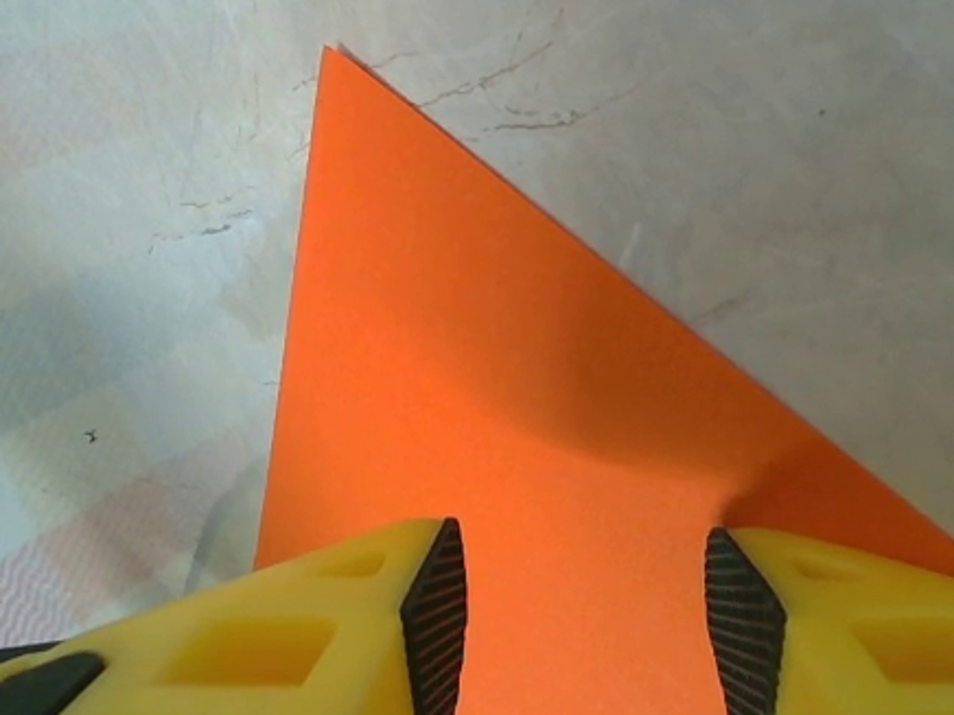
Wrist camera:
wrist-cam end effector alignment to the orange sheet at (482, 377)	left: 0.5 inches, up: 0.4 inches
remaining TCP advance to the orange sheet	0.8 inches
